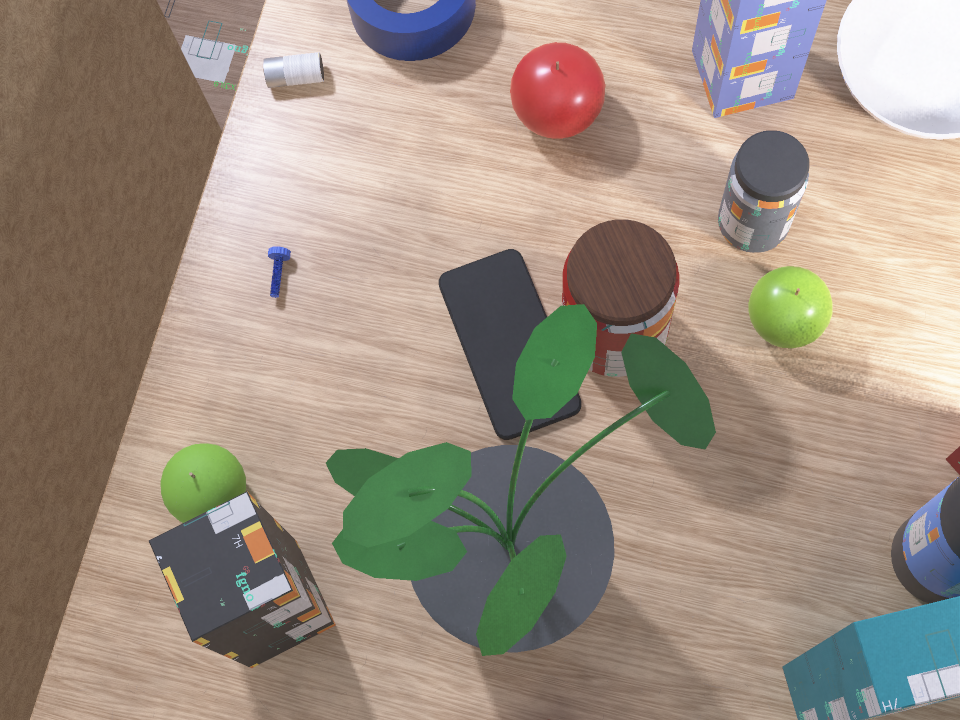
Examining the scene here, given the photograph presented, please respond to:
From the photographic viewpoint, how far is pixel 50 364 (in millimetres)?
1547

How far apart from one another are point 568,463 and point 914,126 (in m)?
0.545

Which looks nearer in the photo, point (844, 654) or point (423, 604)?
point (844, 654)

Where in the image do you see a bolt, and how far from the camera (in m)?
(277,267), 1.194 m

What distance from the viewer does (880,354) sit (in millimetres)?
1157

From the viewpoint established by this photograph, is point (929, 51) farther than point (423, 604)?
Yes

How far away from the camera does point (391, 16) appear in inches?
48.12

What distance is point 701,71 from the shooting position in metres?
1.232

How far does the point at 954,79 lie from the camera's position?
1.224 m

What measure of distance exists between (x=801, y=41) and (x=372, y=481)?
0.585 m

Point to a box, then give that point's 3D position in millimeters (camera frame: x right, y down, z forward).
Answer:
[241,582], at (-159, 148, 936)

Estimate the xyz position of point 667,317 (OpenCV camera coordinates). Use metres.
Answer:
(0.142, -0.032, 1.069)

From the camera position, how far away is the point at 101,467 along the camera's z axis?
1.761m

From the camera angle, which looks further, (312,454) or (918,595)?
(312,454)

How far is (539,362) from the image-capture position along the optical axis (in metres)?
0.789

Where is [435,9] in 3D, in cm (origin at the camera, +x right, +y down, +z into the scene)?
(-3.9, -30.4, 122.2)

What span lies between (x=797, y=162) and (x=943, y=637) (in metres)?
0.413

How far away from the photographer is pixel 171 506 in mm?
1101

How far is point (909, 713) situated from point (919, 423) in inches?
9.03
